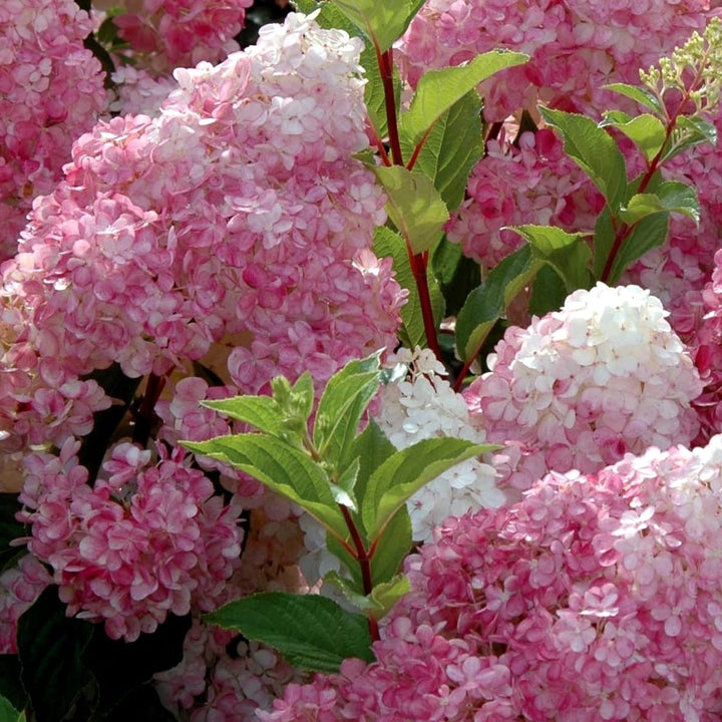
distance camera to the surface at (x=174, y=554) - 1.4 meters
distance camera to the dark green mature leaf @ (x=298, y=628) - 1.4 meters
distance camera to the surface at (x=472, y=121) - 1.6 meters
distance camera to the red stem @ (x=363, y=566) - 1.4 meters
